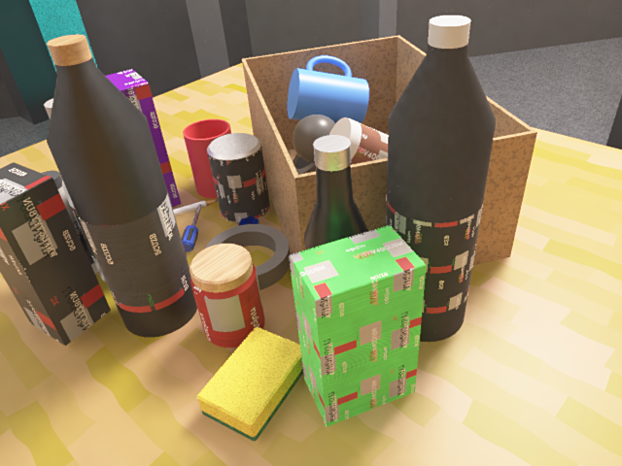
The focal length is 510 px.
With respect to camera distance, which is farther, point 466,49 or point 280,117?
point 280,117

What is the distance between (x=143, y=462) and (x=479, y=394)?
12.31 inches

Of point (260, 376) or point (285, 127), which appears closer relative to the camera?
point (260, 376)

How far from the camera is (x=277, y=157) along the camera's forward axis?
590 mm

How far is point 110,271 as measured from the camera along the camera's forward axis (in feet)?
1.673

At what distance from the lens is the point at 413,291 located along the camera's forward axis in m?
0.399

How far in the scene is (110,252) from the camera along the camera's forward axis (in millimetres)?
491

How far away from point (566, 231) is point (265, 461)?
47.8 cm

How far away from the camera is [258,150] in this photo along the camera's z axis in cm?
67.7

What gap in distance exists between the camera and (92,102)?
0.421 meters

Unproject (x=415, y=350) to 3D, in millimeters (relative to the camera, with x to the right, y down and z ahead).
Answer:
(92, 104, 445)

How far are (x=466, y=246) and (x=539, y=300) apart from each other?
0.546ft

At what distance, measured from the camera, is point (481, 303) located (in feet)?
1.869

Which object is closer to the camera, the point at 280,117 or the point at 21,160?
the point at 280,117

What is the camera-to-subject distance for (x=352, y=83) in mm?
754

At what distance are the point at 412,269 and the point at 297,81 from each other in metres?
0.445

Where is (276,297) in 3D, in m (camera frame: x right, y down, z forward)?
(-0.041, 0.077, 0.601)
